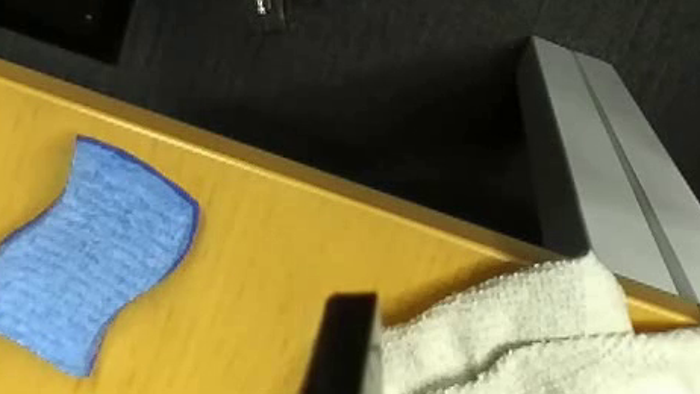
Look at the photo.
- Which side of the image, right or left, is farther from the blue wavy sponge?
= right
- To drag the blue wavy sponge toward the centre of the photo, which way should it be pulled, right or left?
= right
